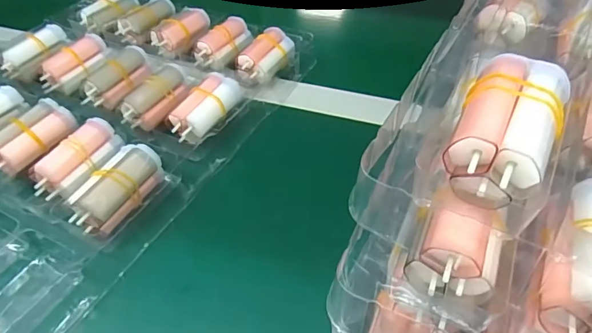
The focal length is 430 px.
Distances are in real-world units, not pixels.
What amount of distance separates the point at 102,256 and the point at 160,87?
0.16 m

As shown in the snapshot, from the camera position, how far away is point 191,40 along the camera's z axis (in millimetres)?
453

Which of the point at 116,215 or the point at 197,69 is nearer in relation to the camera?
the point at 116,215

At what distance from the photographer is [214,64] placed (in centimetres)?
43.1

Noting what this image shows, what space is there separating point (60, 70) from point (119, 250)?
0.21 metres

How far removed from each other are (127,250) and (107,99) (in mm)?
157

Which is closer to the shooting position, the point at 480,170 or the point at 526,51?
the point at 480,170

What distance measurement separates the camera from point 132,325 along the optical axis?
258 mm

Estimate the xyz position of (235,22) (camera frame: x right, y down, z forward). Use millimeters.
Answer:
(-63, -148, 446)

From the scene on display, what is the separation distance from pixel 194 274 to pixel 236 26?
269mm

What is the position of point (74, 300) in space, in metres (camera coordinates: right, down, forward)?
(-0.135, 0.082, 0.263)

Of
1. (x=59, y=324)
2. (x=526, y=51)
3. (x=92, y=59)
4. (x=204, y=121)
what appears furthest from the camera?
(x=92, y=59)

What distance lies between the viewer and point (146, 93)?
0.36 metres

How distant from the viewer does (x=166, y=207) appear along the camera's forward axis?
1.031 feet

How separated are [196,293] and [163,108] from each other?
0.17 m

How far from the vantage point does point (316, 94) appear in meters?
0.42

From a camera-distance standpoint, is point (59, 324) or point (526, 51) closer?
point (59, 324)

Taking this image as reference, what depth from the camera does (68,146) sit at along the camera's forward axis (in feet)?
1.04

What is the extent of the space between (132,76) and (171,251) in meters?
0.19

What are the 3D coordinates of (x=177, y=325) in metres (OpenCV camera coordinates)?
(-0.071, 0.095, 0.259)

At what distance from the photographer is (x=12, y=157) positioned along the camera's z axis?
0.32m

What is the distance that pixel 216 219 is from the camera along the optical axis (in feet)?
1.03

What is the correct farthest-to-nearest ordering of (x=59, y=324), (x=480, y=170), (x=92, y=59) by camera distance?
(x=92, y=59), (x=59, y=324), (x=480, y=170)
